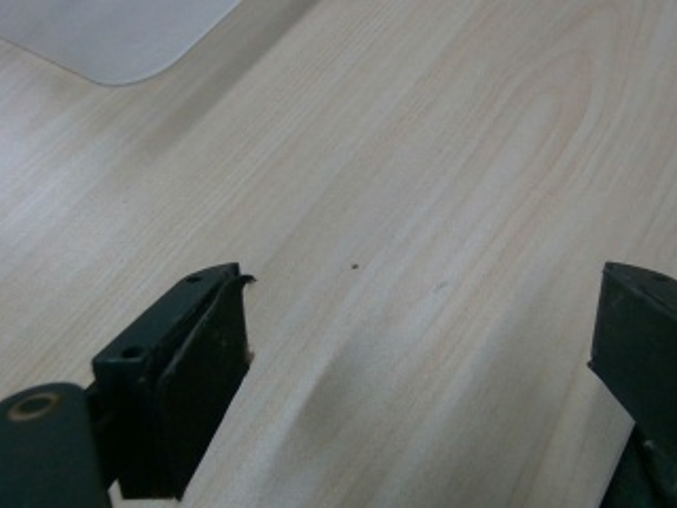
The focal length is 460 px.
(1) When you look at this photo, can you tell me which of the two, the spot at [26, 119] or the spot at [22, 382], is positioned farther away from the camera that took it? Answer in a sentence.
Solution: Depth comparison of the spot at [26, 119] and the spot at [22, 382]: the farther is the spot at [26, 119].
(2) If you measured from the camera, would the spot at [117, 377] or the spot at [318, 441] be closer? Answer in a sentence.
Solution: Measured from the camera, the closer of the spot at [117, 377] and the spot at [318, 441] is the spot at [117, 377].
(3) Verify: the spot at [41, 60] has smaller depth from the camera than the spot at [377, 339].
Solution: Nope.
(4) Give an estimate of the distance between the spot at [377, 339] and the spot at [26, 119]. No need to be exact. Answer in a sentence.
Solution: distance from the spot at [377, 339] to the spot at [26, 119] is roughly 19 centimeters
